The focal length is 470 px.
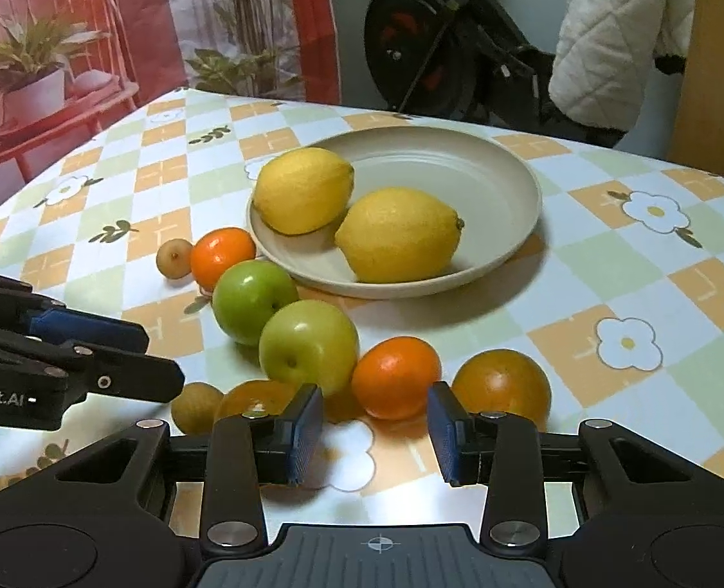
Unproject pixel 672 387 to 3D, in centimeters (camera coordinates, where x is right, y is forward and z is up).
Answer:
(15.8, 20.5, -4.9)

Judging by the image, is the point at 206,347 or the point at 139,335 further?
the point at 206,347

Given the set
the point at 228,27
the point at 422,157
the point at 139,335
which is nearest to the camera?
the point at 139,335

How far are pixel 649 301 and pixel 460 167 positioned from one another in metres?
0.18

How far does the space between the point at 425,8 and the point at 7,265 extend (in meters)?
1.12

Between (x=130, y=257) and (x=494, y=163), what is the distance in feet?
0.93

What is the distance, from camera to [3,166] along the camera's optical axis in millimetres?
782

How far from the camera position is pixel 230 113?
52.6 cm

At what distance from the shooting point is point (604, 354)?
0.748 feet

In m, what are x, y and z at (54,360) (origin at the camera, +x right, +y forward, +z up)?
(-0.099, 0.131, -0.022)

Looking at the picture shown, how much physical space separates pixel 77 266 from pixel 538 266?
342mm

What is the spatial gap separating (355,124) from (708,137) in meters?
0.42

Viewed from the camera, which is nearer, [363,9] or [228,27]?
[228,27]

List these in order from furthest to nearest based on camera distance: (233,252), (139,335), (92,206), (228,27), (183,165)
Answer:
(228,27) > (183,165) > (92,206) > (233,252) > (139,335)

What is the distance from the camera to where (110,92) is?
2.808 ft

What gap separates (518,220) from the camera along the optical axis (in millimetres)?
297

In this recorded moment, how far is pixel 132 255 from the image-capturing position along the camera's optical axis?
33.7 cm

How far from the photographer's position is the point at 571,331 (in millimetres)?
242

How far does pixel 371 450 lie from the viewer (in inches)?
8.19

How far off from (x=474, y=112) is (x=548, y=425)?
118.0 cm

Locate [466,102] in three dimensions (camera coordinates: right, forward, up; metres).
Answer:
(0.274, 1.175, 0.504)

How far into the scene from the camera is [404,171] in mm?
365

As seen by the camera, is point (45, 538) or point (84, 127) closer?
point (45, 538)
